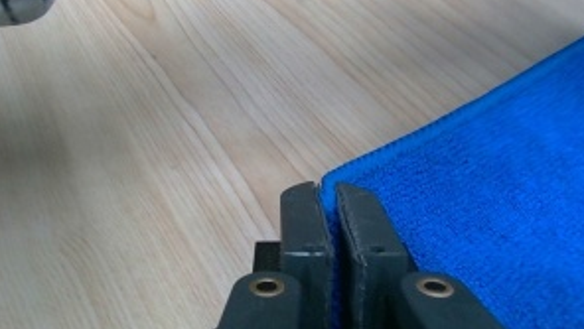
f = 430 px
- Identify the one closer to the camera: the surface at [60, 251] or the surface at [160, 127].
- The surface at [60, 251].
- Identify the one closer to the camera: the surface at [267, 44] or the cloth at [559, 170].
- The cloth at [559, 170].
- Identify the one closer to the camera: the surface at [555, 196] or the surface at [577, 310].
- The surface at [577, 310].
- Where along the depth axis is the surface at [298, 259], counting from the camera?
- About 0.076 m.
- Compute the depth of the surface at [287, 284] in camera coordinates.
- About 0.070 m.
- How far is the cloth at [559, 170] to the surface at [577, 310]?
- About 0.059 m.
